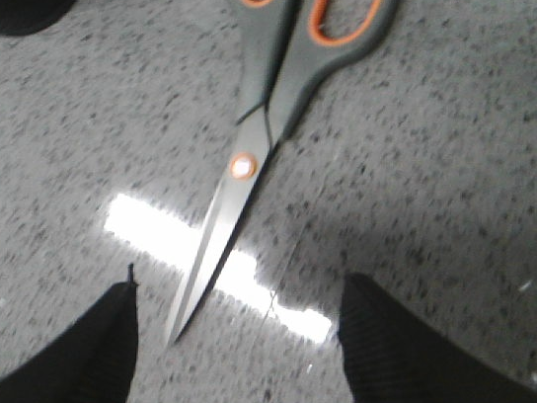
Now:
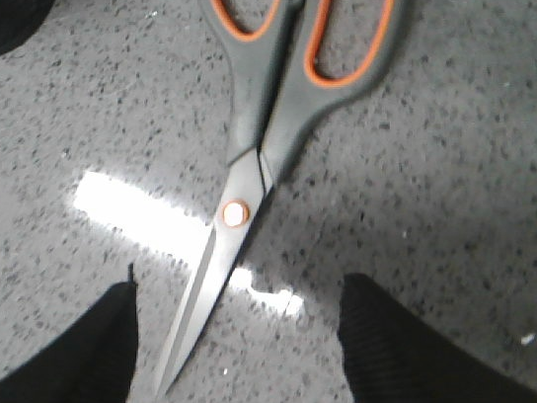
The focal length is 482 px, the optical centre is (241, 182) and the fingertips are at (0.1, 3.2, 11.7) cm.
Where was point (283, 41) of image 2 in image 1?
[291, 9]
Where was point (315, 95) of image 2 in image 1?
[320, 54]
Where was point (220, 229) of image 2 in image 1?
[228, 183]
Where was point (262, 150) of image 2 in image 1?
[269, 108]
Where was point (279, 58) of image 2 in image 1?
[287, 24]
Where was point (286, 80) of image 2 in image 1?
[293, 43]
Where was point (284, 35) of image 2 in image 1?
[292, 2]
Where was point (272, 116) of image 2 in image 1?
[279, 75]
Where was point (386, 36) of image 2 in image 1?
out of view
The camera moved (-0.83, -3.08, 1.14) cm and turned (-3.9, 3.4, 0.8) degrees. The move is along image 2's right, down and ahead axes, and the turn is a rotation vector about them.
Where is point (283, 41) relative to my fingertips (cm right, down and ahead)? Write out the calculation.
Same point in image 1: (291, 9)
Lens distortion: small
Without the rotation = (291, 9) rotated by (3.9, -3.4, -0.8) degrees = (260, -29)
Disparity in y = -29 − 41 = -70 px
Pixels from centre = -29 − 182 = -211 px
Depth = (focal length × move down − pixels from centre × move ahead) ÷ disparity = (482 × (-3.08) − (-211) × 1.14) ÷ (-70) = (-1484.56 − (-240.54)) ÷ (-70) = -1244.02 ÷ (-70) = 17.8 cm
Right of the camera = (x − centre x) × depth ÷ focal length = (283 − 241) × 17.8 ÷ 482 = 1.6 cm
Down from the camera = (y − centre y) × depth ÷ focal length = (41 − 182) × 17.8 ÷ 482 = -5.2 cm
Offset = (right, down, depth) − fingertips = (1.6, -5.2, 17.8) − (0.1, 3.2, 11.7) = (1.5, -8.4, 6.1) cm
Between the fingers? no
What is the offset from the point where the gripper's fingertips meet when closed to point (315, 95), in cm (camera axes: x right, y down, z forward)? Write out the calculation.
Same point in image 1: (320, 54)
Lens distortion: small
Without the rotation = (320, 54) rotated by (3.9, -3.4, -0.8) degrees = (290, 18)
Disparity in y = 18 − 95 = -77 px
Pixels from centre = 18 − 182 = -164 px
Depth = (focal length × move down − pixels from centre × move ahead) ÷ disparity = (482 × (-3.08) − (-164) × 1.14) ÷ (-77) = (-1484.56 − (-186.96)) ÷ (-77) = -1297.6 ÷ (-77) = 16.9 cm
Right of the camera = (x − centre x) × depth ÷ focal length = (315 − 241) × 16.9 ÷ 482 = 2.6 cm
Down from the camera = (y − centre y) × depth ÷ focal length = (95 − 182) × 16.9 ÷ 482 = -3.1 cm
Offset = (right, down, depth) − fingertips = (2.6, -3.1, 16.9) − (0.1, 3.2, 11.7) = (2.5, -6.3, 5.2) cm
Between the fingers? no
